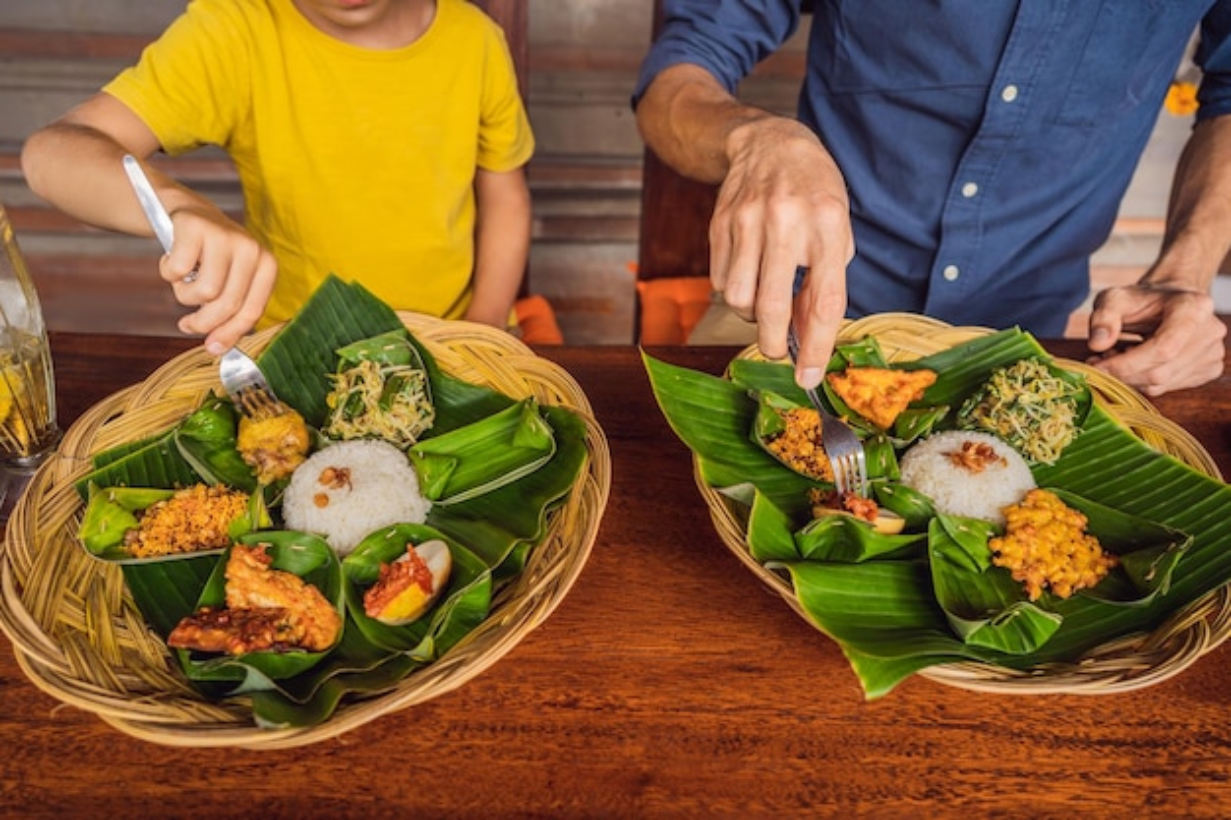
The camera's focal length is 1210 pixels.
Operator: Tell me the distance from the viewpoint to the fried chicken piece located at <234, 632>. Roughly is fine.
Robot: about 576 mm
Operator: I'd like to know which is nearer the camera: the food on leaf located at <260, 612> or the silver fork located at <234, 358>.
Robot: the food on leaf
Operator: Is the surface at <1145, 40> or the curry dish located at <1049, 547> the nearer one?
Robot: the curry dish located at <1049, 547>
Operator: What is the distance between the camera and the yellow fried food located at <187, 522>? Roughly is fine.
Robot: about 644 mm
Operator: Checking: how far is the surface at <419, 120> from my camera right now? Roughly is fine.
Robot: about 977 mm
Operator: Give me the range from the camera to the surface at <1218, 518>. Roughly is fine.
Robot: about 655 mm
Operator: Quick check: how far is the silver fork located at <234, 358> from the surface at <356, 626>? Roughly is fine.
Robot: about 200 mm
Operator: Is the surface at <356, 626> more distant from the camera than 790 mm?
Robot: nope
